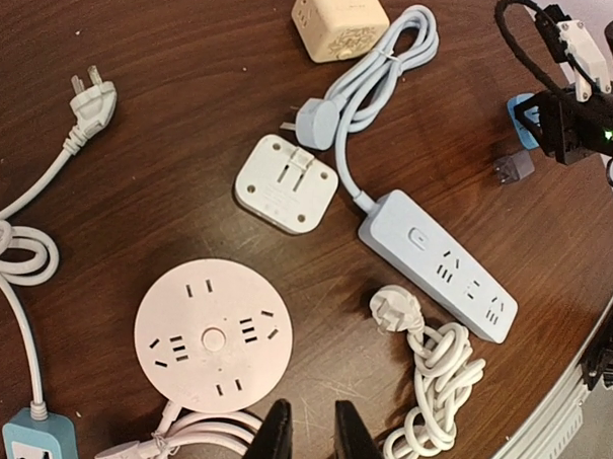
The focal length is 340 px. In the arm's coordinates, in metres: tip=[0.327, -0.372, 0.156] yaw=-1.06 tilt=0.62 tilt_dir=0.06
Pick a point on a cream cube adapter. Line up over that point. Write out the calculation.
Cream cube adapter: pixel (339, 20)
Spot straight below the gripper: (257, 345)
Gap right in the picture ~ 0.046 m
Gap up in the picture ~ 0.224 m
Picture right, in the arm's axes = (cos(yaw), sin(yaw)) = (cos(-1.06), sin(-1.06)) = (0.489, -0.872)
Picture up, in the arm's axes = (-sin(yaw), cos(yaw)) = (0.872, 0.489)
Move = gap right * picture right + gap up * picture up = 0.046 * (0.489, -0.872) + 0.224 * (0.872, 0.489) = (0.218, 0.069) m
New position = tip + move = (0.327, -0.372) + (0.218, 0.069) = (0.545, -0.303) m
Distance to move = sqrt(0.218**2 + 0.069**2) = 0.229 m
Lined up before moving (within 0.02 m)? 0.229 >= 0.02, so no
